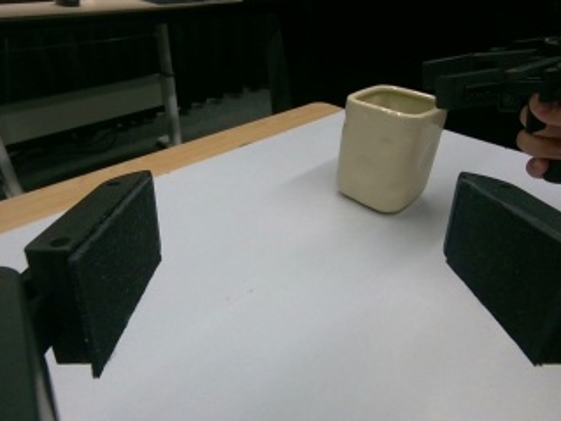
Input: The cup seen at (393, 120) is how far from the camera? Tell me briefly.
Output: 338 mm.
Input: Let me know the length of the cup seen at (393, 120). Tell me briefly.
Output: Estimated 130 mm.
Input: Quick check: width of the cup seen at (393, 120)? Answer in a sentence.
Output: It's about 88 mm across.
